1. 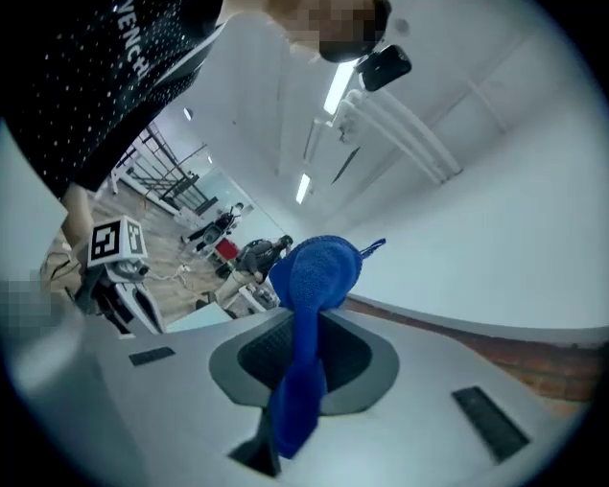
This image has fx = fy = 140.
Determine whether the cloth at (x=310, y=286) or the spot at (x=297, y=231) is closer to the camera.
cloth at (x=310, y=286)
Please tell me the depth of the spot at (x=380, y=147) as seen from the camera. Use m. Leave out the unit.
1.81
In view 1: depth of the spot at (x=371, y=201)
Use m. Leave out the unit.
2.51
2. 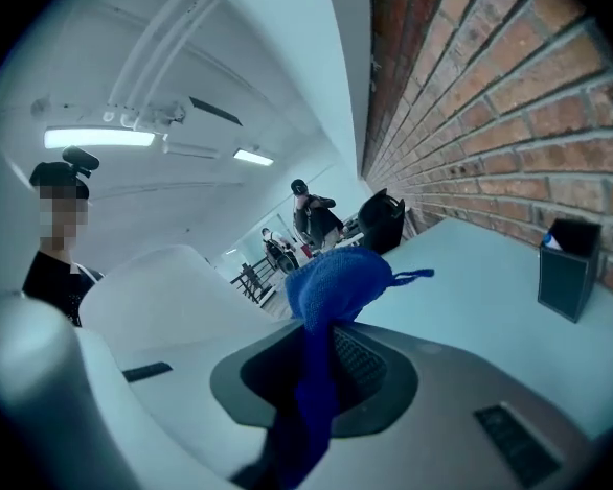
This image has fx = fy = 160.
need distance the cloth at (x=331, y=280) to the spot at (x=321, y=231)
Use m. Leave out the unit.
1.72
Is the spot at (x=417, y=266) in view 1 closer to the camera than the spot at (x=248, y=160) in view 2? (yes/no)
yes
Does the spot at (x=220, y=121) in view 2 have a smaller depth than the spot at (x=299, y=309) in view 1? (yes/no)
no
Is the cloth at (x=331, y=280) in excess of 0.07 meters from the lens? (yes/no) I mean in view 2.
yes
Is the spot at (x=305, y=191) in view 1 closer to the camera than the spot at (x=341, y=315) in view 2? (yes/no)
no
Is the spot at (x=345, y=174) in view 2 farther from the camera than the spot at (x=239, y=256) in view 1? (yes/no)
yes
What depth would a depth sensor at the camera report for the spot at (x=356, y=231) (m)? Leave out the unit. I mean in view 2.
1.56
